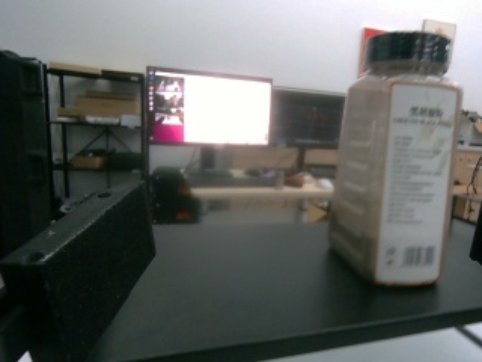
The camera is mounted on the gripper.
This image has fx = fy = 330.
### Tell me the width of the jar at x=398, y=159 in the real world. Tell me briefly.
Roughly 0.089 m.

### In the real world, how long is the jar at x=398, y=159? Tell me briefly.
Maybe 0.182 m.

